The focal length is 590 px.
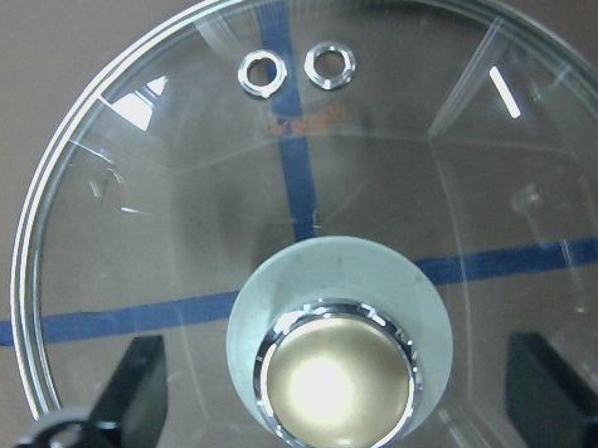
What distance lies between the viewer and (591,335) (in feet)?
0.702

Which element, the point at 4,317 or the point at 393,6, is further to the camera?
the point at 4,317

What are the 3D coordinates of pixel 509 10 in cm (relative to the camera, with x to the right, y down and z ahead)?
(7.1, -7.2, 19.8)

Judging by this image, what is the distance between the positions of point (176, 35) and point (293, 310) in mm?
110

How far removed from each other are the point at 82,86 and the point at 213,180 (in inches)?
2.30

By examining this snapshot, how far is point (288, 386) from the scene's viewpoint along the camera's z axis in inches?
6.03

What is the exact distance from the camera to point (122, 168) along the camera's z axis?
21.4 centimetres

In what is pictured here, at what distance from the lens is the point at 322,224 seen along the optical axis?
21.3cm

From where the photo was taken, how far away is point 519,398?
0.140 meters

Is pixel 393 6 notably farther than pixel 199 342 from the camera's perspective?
No

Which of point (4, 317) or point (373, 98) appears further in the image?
point (4, 317)

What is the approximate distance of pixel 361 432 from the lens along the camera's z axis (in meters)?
0.152

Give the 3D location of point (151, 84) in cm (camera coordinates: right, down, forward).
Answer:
(-5.3, -5.0, 20.9)

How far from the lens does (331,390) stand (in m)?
0.152

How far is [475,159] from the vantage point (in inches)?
8.13

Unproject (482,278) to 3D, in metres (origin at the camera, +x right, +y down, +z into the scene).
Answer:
(0.066, 0.020, 0.213)

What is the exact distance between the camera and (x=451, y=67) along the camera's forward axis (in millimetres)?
202

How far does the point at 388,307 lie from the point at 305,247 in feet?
0.101

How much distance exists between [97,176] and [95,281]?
39 millimetres

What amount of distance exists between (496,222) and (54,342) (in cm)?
17.1

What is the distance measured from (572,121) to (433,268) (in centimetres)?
7.0
